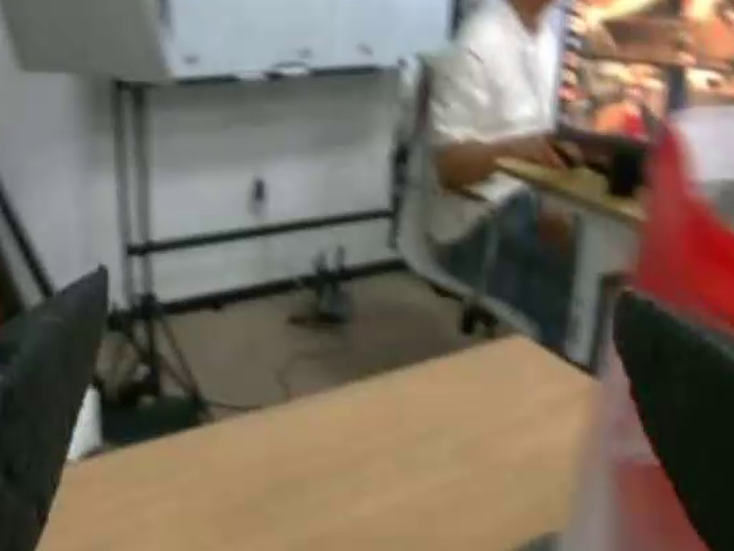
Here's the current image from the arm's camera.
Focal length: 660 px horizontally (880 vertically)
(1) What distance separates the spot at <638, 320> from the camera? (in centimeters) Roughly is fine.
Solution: About 13 centimeters
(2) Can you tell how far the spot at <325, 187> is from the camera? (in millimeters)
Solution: About 3376 millimeters
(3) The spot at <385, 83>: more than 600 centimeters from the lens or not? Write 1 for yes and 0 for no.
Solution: 0
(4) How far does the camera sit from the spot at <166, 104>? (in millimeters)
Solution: About 2809 millimeters
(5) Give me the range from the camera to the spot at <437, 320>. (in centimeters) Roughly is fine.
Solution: About 328 centimeters
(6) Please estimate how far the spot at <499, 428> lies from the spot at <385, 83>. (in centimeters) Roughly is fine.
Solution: About 284 centimeters
